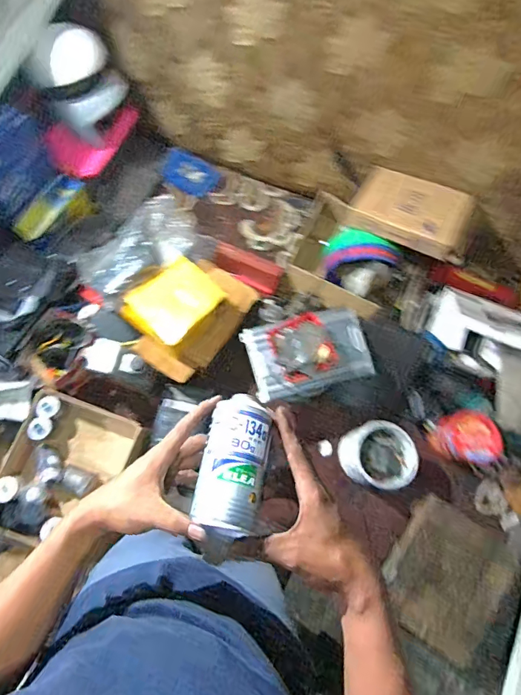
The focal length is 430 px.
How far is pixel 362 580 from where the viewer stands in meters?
0.404

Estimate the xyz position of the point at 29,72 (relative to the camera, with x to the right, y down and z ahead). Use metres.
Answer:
(-0.665, -0.791, 1.162)

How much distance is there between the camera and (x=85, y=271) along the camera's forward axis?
124.5 centimetres

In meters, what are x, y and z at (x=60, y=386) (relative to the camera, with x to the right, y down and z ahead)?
(-0.611, 0.118, 1.267)

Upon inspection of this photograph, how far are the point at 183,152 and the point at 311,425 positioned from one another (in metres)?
1.114

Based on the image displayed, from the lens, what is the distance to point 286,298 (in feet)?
4.729

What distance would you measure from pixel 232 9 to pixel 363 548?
1627 mm

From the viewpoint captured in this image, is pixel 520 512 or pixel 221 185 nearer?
pixel 520 512

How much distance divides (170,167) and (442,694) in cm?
188.1

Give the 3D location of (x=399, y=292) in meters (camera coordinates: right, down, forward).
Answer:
(0.450, -0.185, 1.465)

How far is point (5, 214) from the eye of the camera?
1319mm

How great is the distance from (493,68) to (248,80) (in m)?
0.686

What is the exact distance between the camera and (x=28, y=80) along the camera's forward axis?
1172 mm

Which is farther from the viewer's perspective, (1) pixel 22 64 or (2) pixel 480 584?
(2) pixel 480 584

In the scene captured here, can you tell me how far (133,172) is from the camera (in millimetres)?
1537

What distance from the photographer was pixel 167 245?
1.262m

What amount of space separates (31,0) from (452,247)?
134.3 cm

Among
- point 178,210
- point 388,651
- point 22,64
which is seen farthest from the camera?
point 178,210

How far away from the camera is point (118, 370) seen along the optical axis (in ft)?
3.910

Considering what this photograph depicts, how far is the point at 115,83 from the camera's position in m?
1.323

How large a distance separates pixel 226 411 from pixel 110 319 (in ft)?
3.193

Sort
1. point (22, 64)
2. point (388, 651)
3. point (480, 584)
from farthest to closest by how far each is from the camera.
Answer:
1. point (480, 584)
2. point (22, 64)
3. point (388, 651)
